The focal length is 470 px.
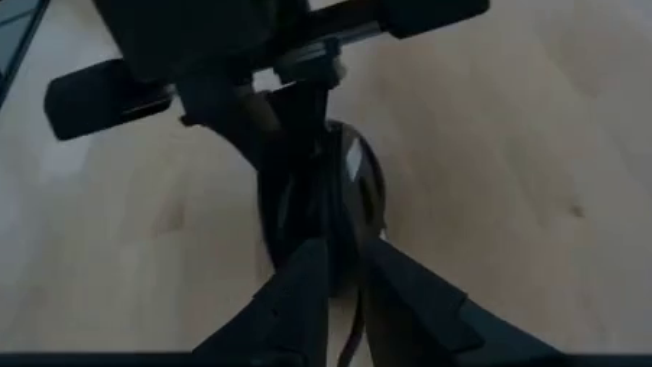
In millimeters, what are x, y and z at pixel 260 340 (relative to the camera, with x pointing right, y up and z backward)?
(-9, -21, -61)

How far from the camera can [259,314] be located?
0.227 ft

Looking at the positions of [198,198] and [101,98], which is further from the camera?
[198,198]

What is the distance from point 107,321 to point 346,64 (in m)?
0.202

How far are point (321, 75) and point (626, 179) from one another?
0.135m

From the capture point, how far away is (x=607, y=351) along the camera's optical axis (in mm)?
169

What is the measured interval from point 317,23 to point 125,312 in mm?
172

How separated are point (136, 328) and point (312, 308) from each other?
0.625ft

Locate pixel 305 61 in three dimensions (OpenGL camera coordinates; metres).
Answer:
(-0.009, 0.050, -0.191)

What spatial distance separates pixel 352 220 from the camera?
0.590ft

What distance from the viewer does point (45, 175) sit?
326 millimetres

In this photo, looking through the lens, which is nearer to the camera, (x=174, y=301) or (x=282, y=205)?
(x=282, y=205)

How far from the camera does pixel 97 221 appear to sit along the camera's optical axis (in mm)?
282

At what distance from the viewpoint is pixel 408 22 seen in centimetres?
17.7

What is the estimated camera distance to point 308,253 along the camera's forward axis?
0.308 feet

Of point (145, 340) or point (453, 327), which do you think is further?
point (145, 340)

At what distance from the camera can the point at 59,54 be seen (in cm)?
43.0
